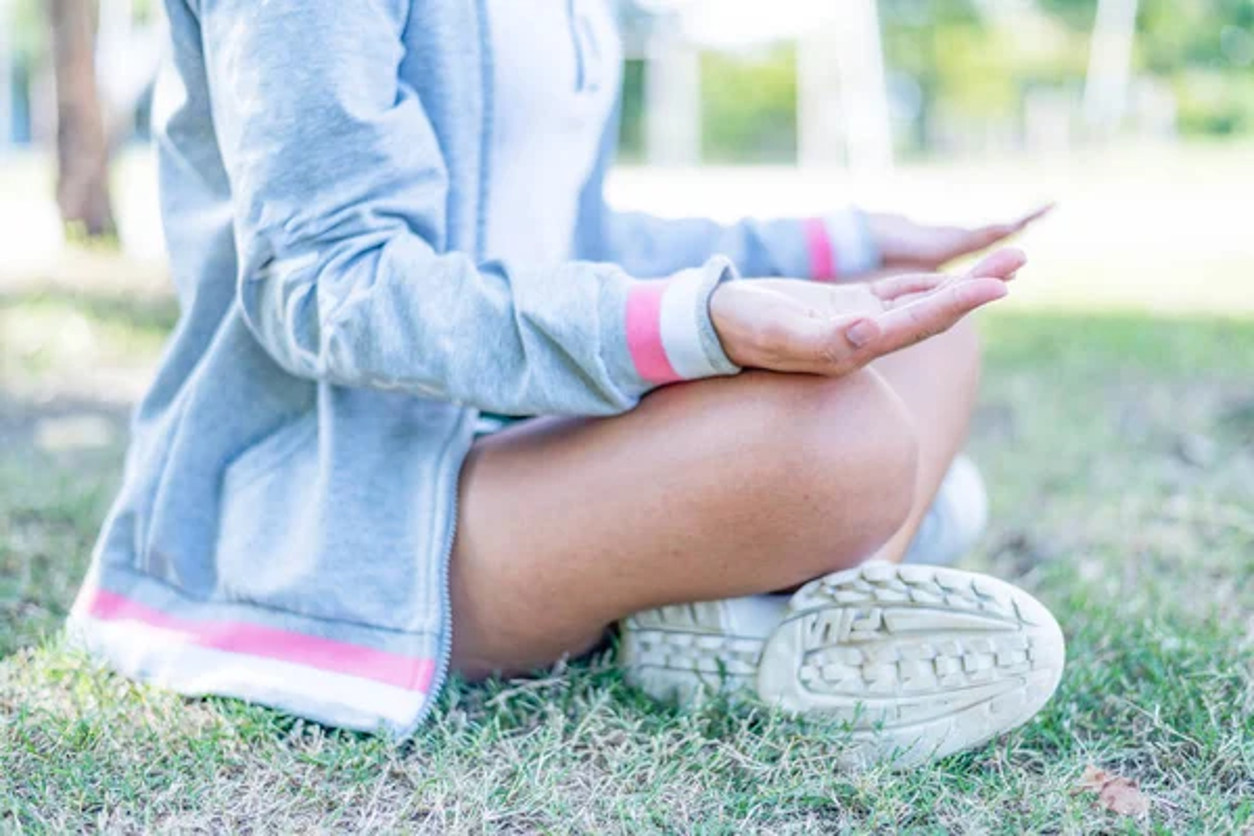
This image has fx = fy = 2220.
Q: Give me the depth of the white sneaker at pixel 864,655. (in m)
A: The depth is 1.316 metres.
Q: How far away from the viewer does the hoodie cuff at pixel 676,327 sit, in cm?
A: It's about 124.8 centimetres away.
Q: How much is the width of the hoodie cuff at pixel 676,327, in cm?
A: It's about 7.7 centimetres across.
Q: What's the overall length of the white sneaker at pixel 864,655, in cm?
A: close to 25.9 centimetres
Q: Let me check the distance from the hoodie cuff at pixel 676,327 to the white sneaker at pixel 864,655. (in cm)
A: About 23.3 centimetres apart.
